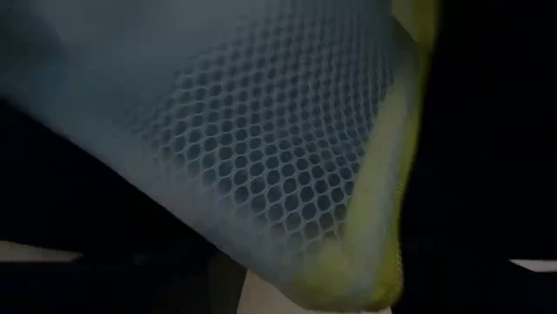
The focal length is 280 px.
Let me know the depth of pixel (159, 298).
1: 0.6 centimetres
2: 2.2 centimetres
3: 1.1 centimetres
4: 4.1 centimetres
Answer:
4
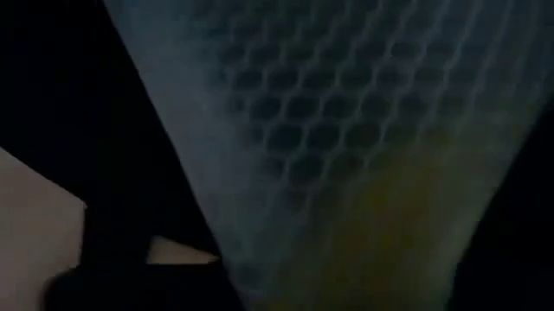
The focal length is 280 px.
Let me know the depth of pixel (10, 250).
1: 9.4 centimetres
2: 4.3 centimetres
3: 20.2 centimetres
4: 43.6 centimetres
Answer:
1
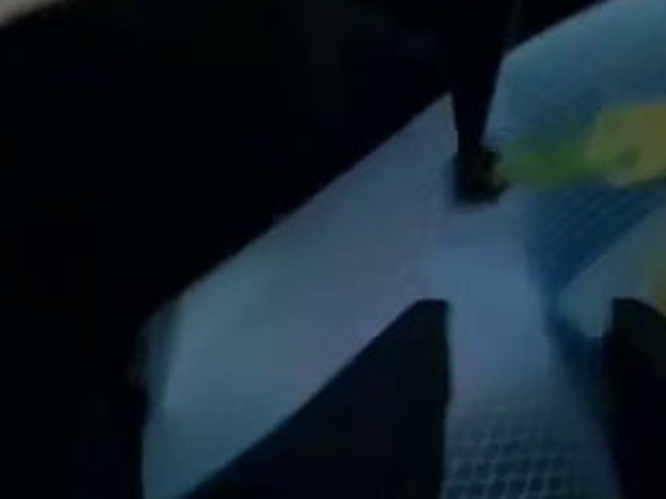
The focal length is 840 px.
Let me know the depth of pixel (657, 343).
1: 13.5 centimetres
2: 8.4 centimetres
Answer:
2
